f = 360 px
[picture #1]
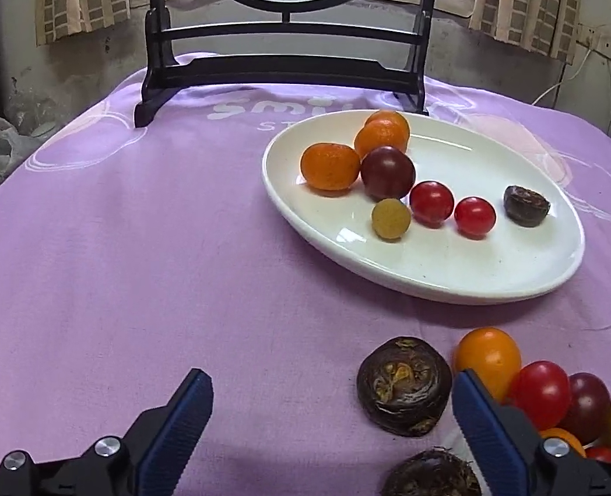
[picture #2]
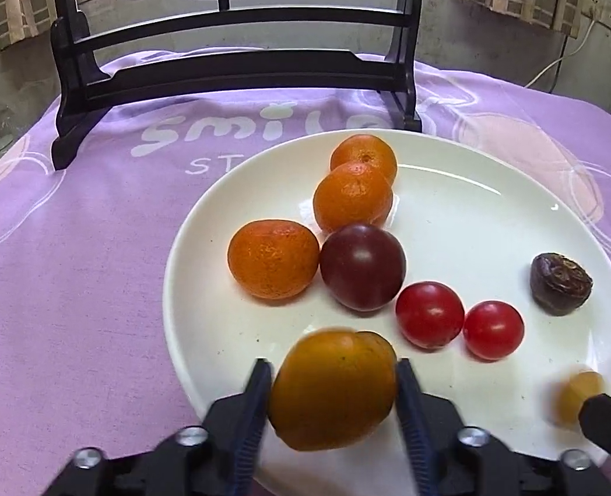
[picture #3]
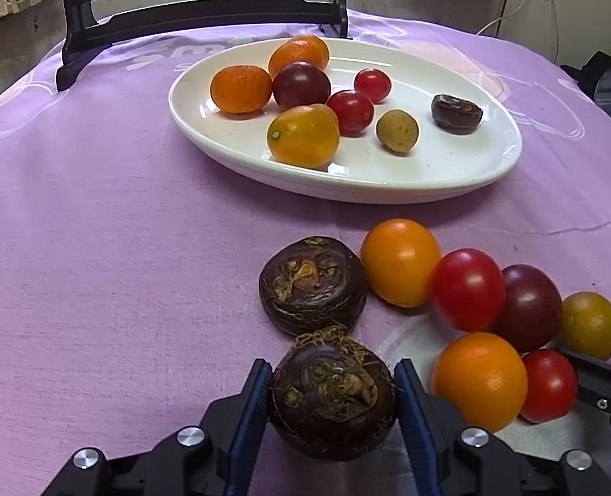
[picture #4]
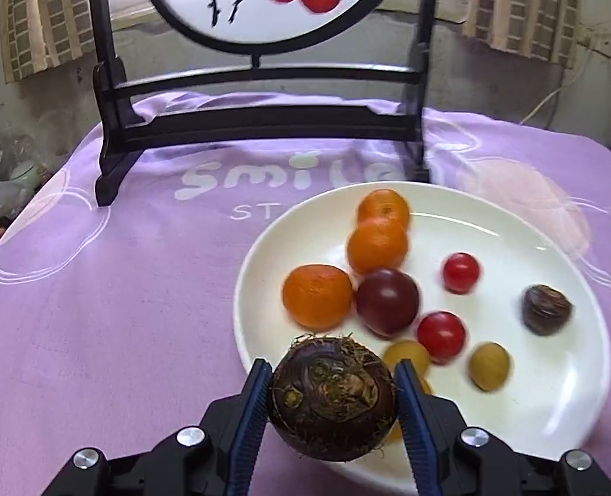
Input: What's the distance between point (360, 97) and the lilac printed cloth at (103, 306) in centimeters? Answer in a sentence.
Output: Point (360, 97) and the lilac printed cloth at (103, 306) are 92.3 cm apart.
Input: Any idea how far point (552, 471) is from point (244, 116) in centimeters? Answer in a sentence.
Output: Measured in 3D, the distance from point (552, 471) to point (244, 116) is 39.9 cm.
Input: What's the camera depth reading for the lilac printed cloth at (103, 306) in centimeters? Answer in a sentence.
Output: The lilac printed cloth at (103, 306) lies at roughly 23.9 cm from the camera.
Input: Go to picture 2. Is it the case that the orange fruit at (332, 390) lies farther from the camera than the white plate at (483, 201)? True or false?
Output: false
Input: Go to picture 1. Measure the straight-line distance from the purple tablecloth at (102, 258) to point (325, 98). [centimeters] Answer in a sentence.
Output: The vector from the purple tablecloth at (102, 258) to point (325, 98) has a length of 34.6 cm.
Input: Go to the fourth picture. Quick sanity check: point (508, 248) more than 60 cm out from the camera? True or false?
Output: false
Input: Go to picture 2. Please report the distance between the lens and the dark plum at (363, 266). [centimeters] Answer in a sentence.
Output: The camera is separated from the dark plum at (363, 266) by 15.6 cm.
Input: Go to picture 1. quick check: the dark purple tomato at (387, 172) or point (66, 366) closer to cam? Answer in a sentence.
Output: Between the dark purple tomato at (387, 172) and point (66, 366), the one that comes first in depth is point (66, 366).
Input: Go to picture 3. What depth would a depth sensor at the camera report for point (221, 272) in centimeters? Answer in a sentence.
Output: Seen from the camera, point (221, 272) lies at a depth of 16.3 cm.
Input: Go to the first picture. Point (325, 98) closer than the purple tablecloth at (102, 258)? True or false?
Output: false
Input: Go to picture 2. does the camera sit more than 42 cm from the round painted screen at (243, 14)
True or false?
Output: false
